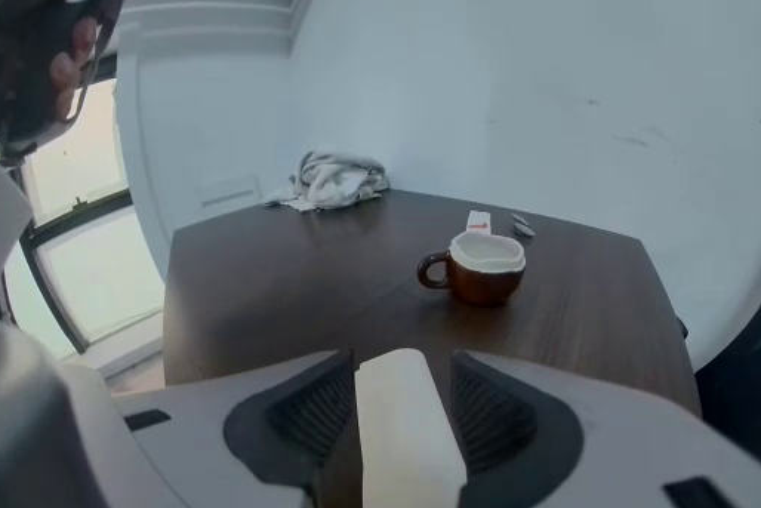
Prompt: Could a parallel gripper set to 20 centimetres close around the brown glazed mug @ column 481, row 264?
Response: yep

